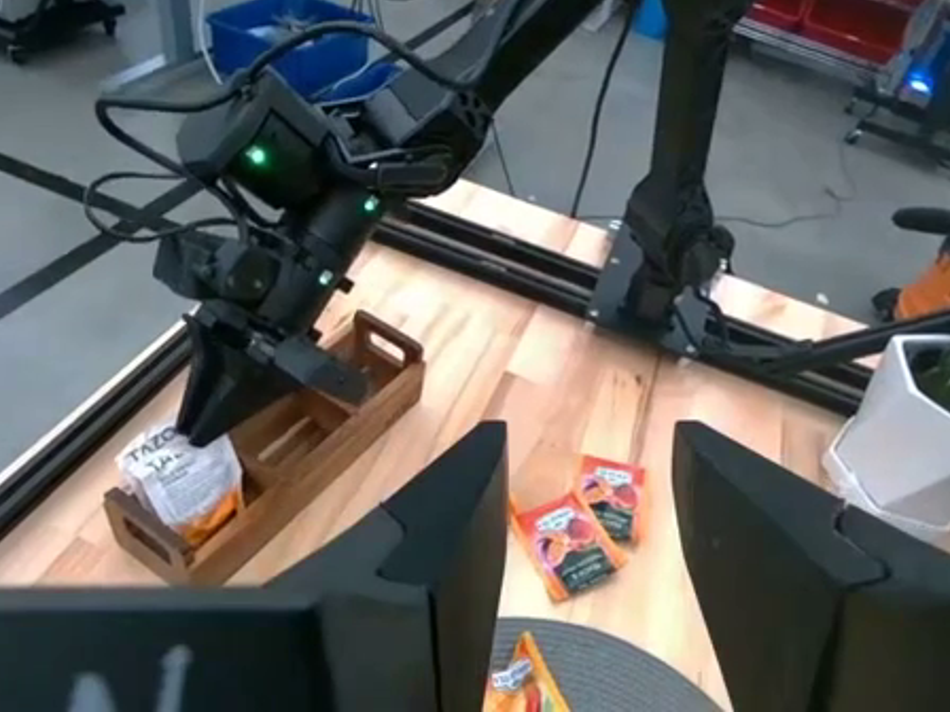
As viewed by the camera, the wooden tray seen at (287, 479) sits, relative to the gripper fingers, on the left.
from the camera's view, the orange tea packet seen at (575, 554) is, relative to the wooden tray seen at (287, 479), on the right.
